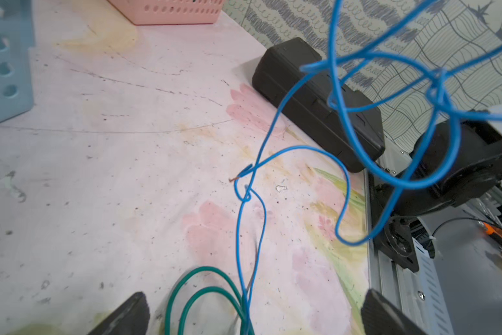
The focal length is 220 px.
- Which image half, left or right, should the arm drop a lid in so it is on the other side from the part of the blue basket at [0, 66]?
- right
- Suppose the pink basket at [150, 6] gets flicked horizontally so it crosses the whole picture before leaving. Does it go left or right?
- right
